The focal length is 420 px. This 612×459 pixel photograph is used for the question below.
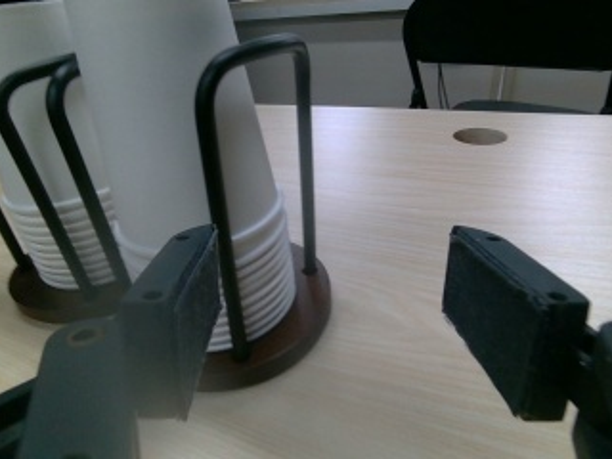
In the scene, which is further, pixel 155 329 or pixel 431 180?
pixel 431 180

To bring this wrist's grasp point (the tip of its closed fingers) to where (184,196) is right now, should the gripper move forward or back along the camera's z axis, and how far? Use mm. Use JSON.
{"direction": "forward", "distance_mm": 34}

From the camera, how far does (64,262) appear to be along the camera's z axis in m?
0.216

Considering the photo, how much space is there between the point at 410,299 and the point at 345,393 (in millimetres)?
67

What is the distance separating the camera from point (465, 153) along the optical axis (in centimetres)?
37.4

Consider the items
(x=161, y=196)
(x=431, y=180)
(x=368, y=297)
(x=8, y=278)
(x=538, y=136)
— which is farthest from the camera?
(x=538, y=136)

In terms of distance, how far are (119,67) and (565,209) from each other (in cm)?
28.0

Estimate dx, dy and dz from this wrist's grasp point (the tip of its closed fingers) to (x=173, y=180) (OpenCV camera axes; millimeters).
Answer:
(-52, -26, 31)

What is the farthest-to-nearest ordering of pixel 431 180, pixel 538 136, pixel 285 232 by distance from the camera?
1. pixel 538 136
2. pixel 431 180
3. pixel 285 232

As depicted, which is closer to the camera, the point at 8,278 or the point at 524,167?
the point at 8,278

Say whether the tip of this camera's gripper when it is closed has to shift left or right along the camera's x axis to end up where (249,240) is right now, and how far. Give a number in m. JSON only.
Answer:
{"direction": "left", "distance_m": 0.028}

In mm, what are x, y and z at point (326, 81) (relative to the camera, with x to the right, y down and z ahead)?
(79, -583, 1635)

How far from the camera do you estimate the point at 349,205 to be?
0.310m

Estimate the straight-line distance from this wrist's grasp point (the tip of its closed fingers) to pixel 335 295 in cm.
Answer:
11.5

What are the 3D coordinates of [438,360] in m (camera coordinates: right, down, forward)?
(0.057, 0.057, 0.180)

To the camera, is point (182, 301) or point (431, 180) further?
point (431, 180)

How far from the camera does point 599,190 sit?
0.983 feet

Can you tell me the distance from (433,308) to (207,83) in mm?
152

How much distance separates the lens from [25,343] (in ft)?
0.687

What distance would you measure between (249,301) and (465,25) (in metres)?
0.921

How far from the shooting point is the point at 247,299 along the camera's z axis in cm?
17.2

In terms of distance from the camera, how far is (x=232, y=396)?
0.563 feet

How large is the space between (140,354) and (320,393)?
117mm

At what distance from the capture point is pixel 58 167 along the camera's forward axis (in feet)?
0.637

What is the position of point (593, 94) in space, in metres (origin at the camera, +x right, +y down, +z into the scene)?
(0.904, -0.424, 1.320)

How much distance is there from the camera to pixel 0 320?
0.741 feet

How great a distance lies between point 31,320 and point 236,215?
15.2 centimetres
